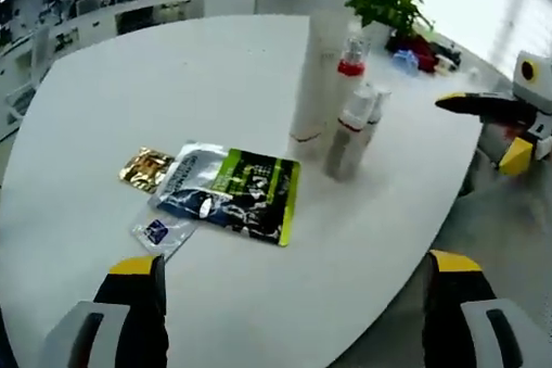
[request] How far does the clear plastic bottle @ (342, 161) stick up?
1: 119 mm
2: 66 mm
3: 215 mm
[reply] 1
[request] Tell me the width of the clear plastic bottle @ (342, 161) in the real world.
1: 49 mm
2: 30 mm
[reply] 2
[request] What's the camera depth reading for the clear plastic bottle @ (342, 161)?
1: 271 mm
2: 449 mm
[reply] 1
